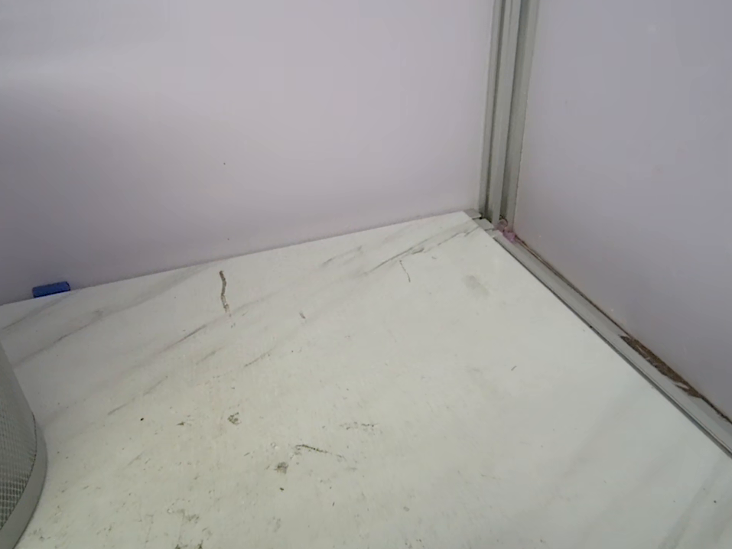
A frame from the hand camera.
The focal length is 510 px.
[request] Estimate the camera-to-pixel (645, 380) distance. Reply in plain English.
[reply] It's 37.1 cm away.
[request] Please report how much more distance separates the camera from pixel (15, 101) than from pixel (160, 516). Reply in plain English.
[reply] That's about 15.9 cm.
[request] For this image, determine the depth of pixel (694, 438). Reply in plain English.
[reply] Roughly 32.8 cm from the viewpoint.
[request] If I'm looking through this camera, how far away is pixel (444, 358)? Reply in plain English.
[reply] That's 39.5 cm.
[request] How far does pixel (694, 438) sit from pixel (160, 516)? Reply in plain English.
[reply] It comes to 32.7 cm.
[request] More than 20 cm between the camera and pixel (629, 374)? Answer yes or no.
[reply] yes
